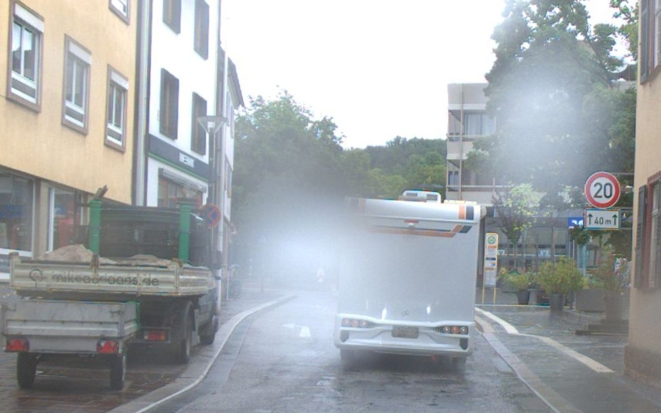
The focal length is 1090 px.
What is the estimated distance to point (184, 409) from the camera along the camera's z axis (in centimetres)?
1198

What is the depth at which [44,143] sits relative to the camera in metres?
24.1

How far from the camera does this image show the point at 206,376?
1522cm

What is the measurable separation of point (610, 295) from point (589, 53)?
7.91 metres

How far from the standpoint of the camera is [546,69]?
2487cm

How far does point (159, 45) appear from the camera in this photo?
3245 centimetres

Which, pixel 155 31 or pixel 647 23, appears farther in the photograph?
pixel 155 31

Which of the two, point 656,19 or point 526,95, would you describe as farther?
point 526,95

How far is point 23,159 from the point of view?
23.0m

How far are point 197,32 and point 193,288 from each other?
70.6ft

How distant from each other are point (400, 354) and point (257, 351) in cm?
363

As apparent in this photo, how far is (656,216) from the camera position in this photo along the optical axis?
16.2 metres

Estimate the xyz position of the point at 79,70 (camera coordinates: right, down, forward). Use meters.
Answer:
(-5.92, -3.07, 26.91)

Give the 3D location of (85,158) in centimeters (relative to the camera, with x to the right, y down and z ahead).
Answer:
(-581, -106, 2692)

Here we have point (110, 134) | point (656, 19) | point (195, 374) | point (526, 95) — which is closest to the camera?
point (195, 374)

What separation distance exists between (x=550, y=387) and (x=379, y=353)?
2.98 meters

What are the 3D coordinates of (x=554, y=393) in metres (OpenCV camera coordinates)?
(2.96, 2.36, 14.14)

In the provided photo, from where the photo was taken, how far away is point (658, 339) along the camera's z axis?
49.7 feet

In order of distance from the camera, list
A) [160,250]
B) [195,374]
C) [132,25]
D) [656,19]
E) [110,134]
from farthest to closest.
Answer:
[132,25] → [110,134] → [160,250] → [656,19] → [195,374]

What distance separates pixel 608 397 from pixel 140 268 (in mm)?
6533

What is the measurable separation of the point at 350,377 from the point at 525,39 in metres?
10.9

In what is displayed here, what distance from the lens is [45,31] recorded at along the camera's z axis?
2409cm

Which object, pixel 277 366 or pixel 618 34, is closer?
pixel 277 366
